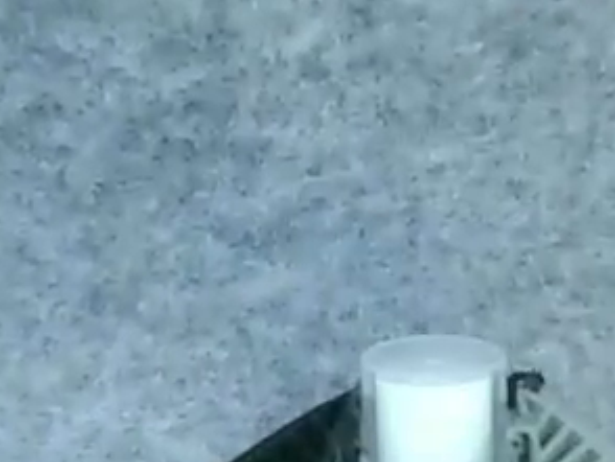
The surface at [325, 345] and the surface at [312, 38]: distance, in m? 0.043 m
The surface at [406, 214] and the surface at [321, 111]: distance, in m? 0.018 m
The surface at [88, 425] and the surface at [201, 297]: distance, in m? 0.028 m
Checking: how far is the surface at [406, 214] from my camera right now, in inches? 5.1 in
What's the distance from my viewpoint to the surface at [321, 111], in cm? 12.9 cm
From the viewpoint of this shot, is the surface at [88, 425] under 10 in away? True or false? true
